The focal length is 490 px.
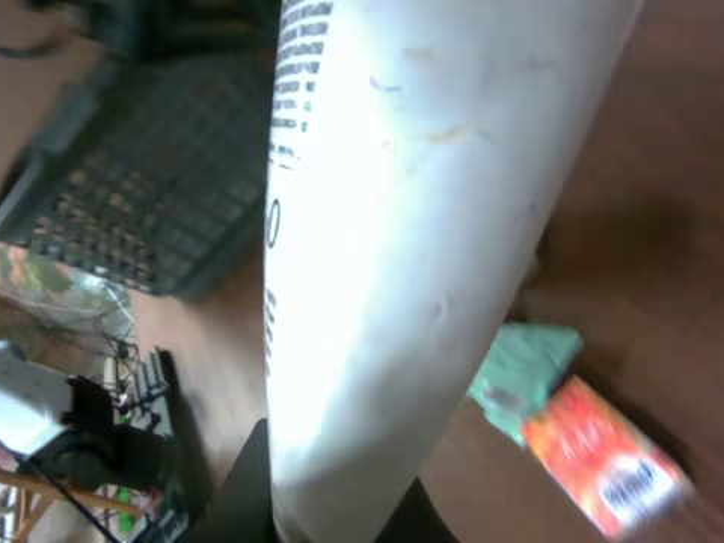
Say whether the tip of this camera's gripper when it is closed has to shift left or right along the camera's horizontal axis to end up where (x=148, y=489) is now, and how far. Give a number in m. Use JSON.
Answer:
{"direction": "left", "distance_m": 0.222}

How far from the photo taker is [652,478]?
0.894 feet

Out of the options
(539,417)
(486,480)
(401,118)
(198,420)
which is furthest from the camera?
(198,420)

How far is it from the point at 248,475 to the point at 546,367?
30.3 cm

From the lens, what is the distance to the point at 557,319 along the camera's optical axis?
37.6 cm

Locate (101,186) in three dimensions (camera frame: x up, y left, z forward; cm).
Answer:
(10.1, 30.9, 55.2)

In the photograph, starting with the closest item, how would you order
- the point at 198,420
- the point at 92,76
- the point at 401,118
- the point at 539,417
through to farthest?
the point at 401,118 < the point at 539,417 < the point at 92,76 < the point at 198,420

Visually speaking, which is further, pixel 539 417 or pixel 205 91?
pixel 205 91

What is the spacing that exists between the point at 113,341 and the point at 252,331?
214.7cm

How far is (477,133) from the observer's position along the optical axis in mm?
57

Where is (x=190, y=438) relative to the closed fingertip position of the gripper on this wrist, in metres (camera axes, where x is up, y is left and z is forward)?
(-0.166, 0.197, 0.475)

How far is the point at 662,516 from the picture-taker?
0.934 ft

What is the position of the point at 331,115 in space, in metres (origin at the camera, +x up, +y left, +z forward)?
(0.019, 0.004, 0.060)

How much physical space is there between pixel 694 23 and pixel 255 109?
434mm

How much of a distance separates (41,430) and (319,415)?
0.47 m

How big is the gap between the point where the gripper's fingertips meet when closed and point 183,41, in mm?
226

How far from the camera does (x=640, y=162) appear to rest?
0.40 metres

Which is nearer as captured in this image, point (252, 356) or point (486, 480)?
point (486, 480)

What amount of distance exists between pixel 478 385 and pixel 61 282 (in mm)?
2591

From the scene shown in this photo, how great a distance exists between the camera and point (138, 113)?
20.34 inches

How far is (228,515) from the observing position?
0.193ft

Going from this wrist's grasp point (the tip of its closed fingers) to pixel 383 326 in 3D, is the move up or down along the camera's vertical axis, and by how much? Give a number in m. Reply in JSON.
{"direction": "up", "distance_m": 0.028}

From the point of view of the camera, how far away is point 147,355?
0.74 meters

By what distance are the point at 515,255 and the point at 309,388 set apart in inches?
1.21

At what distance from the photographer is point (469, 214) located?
5.9cm

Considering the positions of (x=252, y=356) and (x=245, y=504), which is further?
(x=252, y=356)

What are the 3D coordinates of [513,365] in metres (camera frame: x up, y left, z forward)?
(-0.062, -0.099, 0.334)
